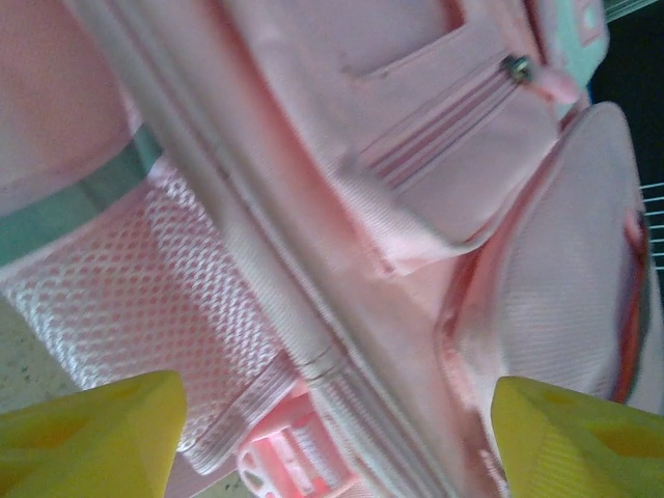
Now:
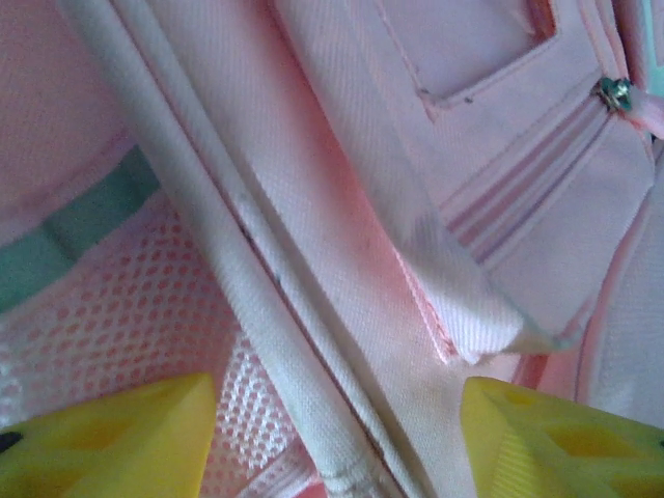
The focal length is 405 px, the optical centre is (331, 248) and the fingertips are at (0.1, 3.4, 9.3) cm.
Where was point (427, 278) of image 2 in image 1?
[352, 201]
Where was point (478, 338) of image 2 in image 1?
[398, 245]
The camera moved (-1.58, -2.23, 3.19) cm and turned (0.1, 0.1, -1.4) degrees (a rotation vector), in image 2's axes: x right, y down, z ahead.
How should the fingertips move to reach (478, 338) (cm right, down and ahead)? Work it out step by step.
Same point in image 1: (398, 245)
Lens distortion: small
With the camera's turn undone = (398, 245) rotated by (-0.1, -0.1, 1.4) degrees = (397, 247)
Shift in y = 247 - 338 = -91 px
Pixels from centre = 247 - 248 = -1 px
Depth = (focal length * move down - pixels from centre * move ahead) / shift = (405 * (-2.23) - (-1) * 3.19) / (-91) = (-903.15 - (-3.19)) / (-91) = -899.96 / (-91) = 9.9 cm
Right of the camera = (x - centre x) * depth / focal length = (478 - 331) * 9.9 / 405 = 3.6 cm
Down from the camera = (y - centre y) * depth / focal length = (338 - 248) * 9.9 / 405 = 2.2 cm
Offset = (right, down, depth) - fingertips = (3.6, 2.2, 9.9) - (0.1, 3.4, 9.3) = (3.5, -1.2, 0.6) cm
Between the fingers? maybe
